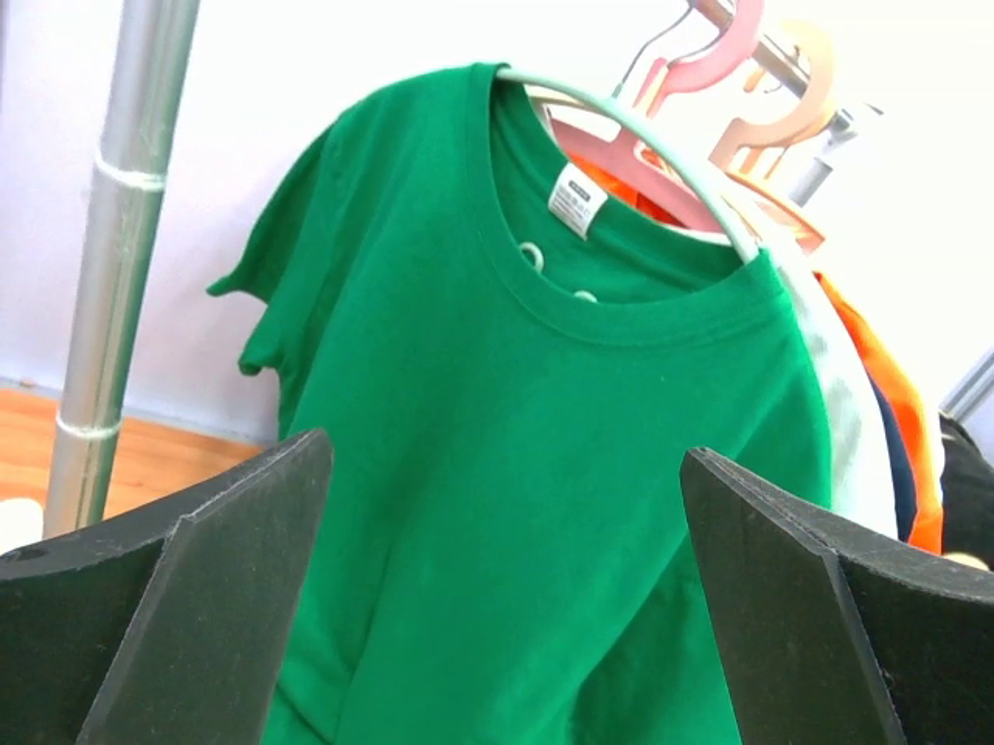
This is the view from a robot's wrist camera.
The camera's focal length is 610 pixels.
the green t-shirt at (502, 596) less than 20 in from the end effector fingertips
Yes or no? yes
